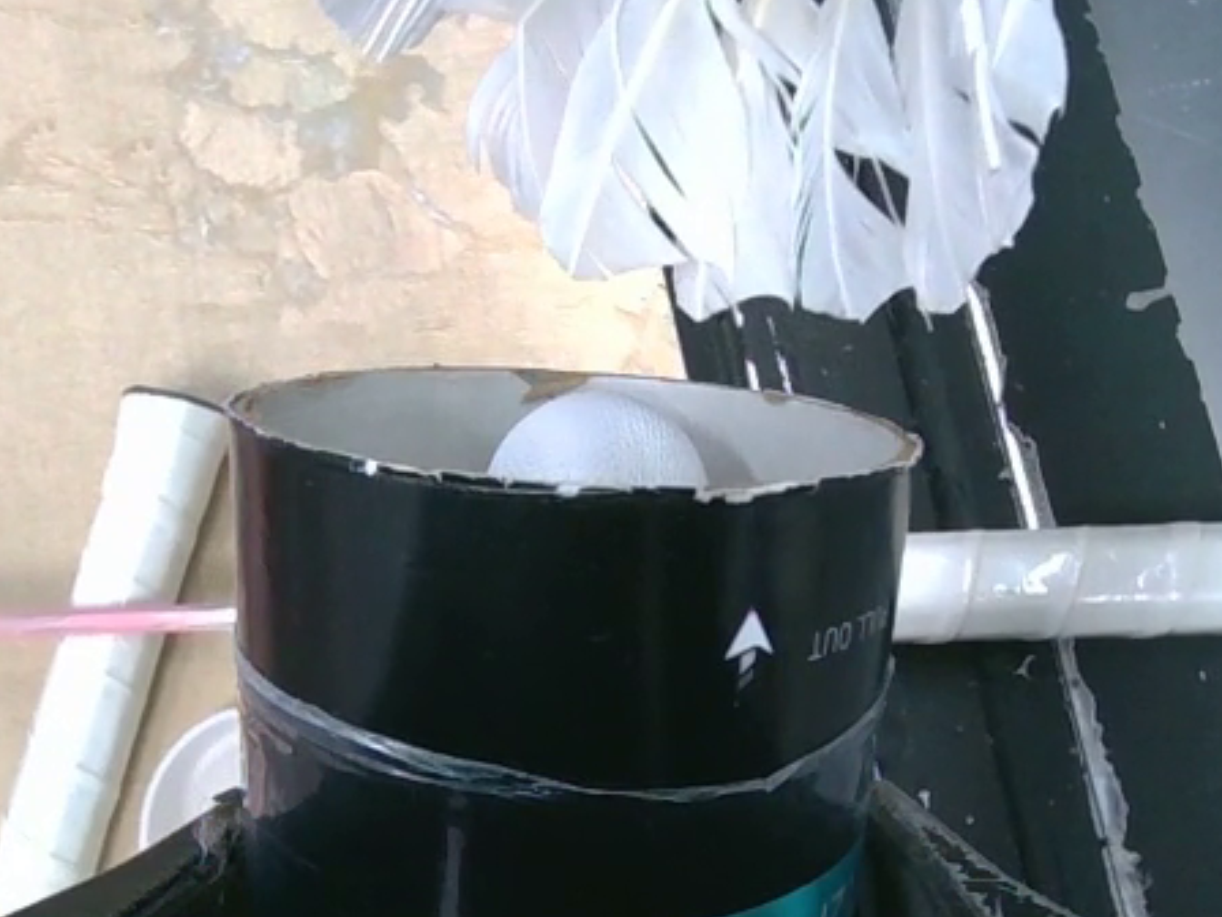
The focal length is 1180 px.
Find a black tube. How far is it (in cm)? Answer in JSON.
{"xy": [560, 678], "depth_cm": 9.1}
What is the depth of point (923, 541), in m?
0.28
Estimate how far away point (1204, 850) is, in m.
0.28
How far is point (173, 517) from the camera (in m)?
0.31
